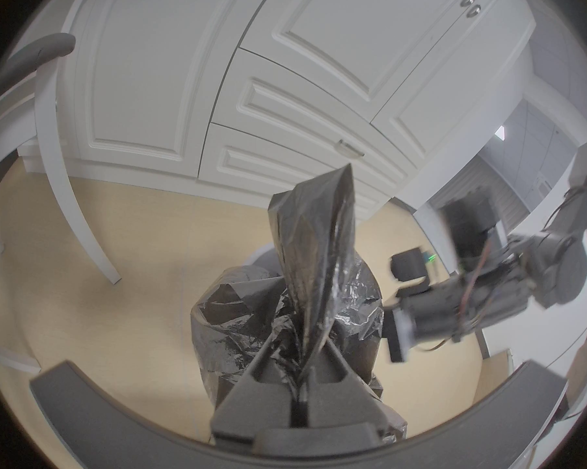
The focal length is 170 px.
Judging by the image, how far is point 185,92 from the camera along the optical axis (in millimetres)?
259

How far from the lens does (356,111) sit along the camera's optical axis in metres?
0.38

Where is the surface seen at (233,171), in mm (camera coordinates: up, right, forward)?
(188, -179, 467)

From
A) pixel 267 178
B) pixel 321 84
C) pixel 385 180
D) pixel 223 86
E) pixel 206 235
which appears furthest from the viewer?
pixel 385 180

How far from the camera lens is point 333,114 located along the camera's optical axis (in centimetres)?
37.8

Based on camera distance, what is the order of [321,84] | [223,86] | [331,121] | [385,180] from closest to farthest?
[223,86] < [321,84] < [331,121] < [385,180]

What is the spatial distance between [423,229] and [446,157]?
1.02 meters

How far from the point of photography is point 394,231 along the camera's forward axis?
1.24 metres

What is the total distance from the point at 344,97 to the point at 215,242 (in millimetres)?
530

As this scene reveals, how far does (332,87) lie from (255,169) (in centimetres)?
31.0

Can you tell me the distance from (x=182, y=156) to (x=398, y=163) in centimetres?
73.6

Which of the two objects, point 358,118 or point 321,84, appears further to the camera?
point 358,118

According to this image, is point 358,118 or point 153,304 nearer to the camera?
point 153,304

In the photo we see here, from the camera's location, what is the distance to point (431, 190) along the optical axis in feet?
5.63

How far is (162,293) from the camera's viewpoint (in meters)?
0.31

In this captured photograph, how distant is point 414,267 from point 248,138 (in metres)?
0.45

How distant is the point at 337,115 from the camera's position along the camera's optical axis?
0.38 m

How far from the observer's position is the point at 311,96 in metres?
0.33

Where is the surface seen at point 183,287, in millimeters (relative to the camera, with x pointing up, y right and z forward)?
(-127, -261, 350)

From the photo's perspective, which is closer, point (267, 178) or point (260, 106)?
point (260, 106)

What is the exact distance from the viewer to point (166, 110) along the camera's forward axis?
0.28 metres

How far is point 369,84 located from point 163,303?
0.73 m

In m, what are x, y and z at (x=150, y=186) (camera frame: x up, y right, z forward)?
(0.151, -0.456, 0.428)
